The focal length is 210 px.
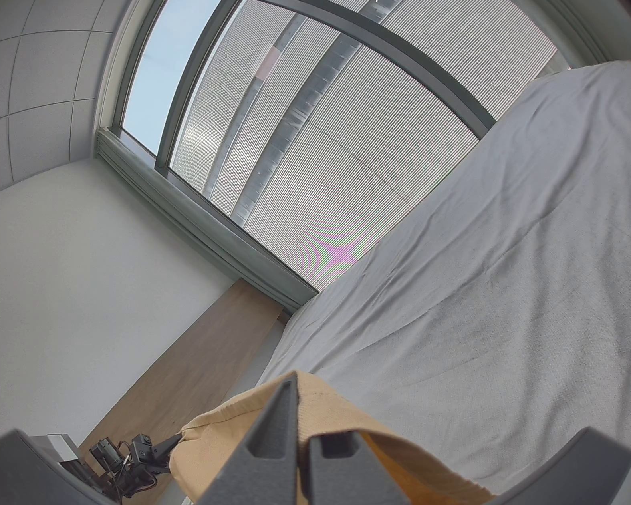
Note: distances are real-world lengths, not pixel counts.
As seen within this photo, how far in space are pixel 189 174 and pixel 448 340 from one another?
5.904ft

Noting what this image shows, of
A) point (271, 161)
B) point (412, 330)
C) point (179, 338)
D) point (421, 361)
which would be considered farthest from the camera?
point (271, 161)

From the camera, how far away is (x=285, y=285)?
1.366 m

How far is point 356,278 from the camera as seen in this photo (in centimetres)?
92.6

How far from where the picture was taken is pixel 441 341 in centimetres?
30.1

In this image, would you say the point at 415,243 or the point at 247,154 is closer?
the point at 415,243

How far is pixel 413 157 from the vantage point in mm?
970

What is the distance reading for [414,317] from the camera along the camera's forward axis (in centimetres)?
40.6

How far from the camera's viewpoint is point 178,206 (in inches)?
50.70

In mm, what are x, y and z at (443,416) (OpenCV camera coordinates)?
(171, 207, 197)

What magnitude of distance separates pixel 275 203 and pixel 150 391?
1.238 meters

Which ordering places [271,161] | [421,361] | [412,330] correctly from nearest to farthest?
[421,361]
[412,330]
[271,161]

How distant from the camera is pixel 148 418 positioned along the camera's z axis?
56.2cm

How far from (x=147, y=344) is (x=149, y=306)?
9.32 inches

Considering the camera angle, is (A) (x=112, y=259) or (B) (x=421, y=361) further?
(A) (x=112, y=259)

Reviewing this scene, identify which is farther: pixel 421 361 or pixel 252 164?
pixel 252 164

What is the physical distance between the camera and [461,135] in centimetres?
85.0

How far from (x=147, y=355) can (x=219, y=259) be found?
792mm

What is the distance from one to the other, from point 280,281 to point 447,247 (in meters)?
1.068

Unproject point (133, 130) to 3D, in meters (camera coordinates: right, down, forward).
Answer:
(-1.698, -1.213, 1.398)

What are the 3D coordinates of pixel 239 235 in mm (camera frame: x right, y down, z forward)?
(-540, -127, 1430)

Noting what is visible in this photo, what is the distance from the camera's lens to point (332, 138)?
3.425 feet

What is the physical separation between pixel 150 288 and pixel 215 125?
1.128 m
